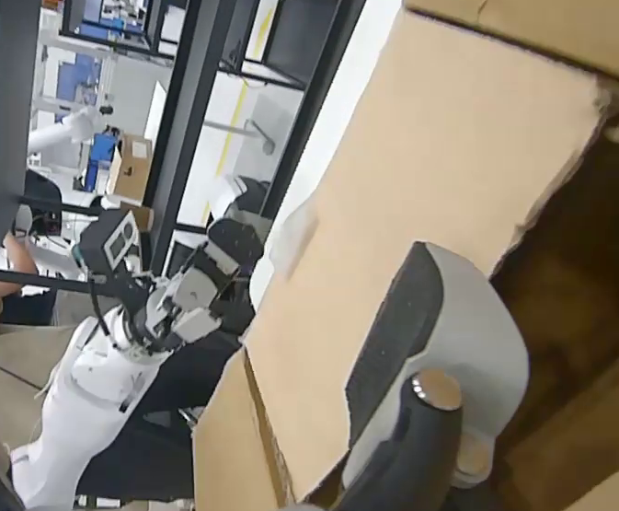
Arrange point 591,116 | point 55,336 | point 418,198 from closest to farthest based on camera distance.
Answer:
point 591,116 < point 418,198 < point 55,336

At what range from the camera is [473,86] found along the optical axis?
17.1 cm

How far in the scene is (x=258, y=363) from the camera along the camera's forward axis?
0.306 metres

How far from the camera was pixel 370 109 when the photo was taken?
0.743 feet

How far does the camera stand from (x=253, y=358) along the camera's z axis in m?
0.315

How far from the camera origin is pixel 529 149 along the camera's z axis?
151 mm

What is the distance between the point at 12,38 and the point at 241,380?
646mm

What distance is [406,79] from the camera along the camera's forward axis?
20.4 cm

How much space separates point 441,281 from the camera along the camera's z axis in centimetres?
8.5

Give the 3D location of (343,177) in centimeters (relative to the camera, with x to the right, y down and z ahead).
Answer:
(1.6, -3.9, 24.1)

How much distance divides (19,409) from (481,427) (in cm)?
80.7

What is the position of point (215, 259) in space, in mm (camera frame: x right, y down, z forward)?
(-95, 7, 443)

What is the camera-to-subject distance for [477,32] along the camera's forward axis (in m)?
0.173

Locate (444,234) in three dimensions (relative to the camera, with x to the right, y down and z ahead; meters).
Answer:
(0.047, -0.007, 0.178)

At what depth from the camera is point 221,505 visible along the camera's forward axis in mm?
302

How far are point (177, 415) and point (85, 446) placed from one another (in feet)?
1.235

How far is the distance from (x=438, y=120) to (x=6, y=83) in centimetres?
69.3

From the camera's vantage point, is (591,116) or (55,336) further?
(55,336)

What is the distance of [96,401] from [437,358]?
53.1 centimetres

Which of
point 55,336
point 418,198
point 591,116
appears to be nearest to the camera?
point 591,116
